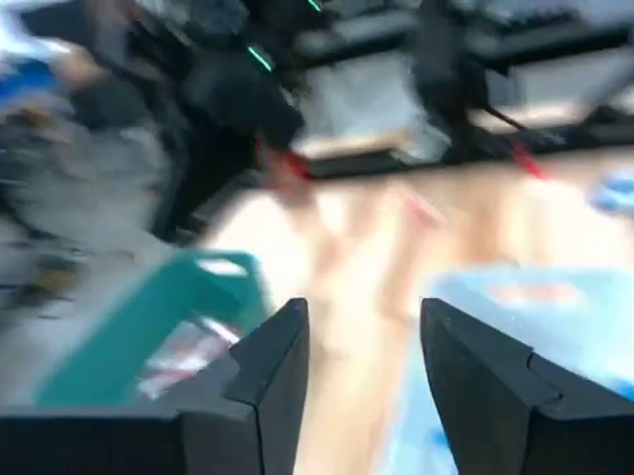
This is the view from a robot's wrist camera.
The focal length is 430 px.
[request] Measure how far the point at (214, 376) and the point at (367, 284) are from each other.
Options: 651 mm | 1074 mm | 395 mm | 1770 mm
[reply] 395 mm
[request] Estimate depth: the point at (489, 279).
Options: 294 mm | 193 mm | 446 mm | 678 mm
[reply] 294 mm
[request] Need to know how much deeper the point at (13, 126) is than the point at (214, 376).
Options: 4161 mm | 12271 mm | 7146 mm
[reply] 4161 mm
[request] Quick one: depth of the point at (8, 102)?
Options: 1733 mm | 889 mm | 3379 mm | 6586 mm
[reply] 3379 mm
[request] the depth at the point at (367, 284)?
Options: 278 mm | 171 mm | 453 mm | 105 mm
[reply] 453 mm
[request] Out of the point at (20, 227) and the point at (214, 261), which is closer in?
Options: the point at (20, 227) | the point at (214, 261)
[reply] the point at (214, 261)
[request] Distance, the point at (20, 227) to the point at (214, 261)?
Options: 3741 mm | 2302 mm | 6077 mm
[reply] 3741 mm
